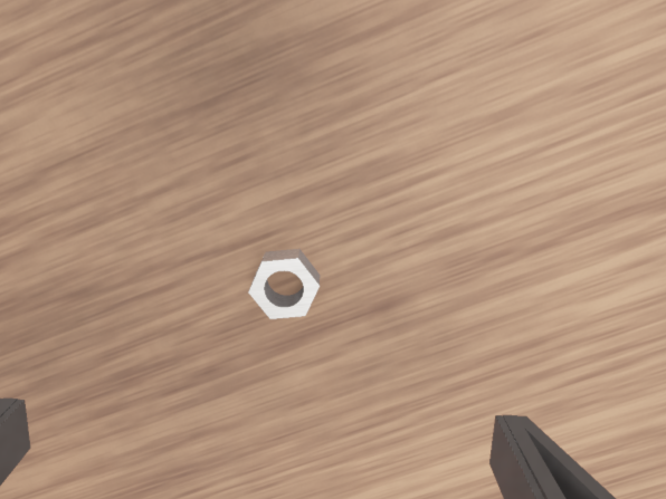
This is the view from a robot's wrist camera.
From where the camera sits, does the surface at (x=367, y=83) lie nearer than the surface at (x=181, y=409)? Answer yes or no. yes
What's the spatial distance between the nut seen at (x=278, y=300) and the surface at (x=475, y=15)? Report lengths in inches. A string stretched from the nut seen at (x=278, y=300) to the surface at (x=475, y=15) would measure 4.1 inches.
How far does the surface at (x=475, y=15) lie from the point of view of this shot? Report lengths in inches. Along the camera's viewing axis, the surface at (x=475, y=15) is 6.7 inches out.
